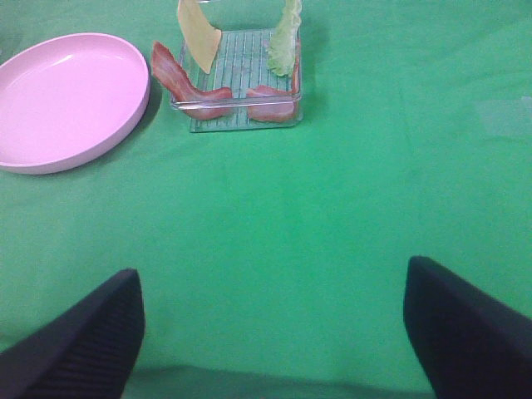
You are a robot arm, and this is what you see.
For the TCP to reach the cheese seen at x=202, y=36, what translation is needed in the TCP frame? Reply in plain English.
2.6 inches left, 2.3 inches up and 16.8 inches forward in the gripper frame.
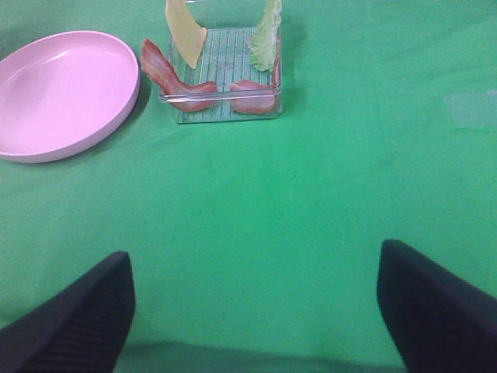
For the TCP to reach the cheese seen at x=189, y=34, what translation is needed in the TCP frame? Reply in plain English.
2.6 inches left, 2.3 inches up and 16.8 inches forward in the gripper frame.
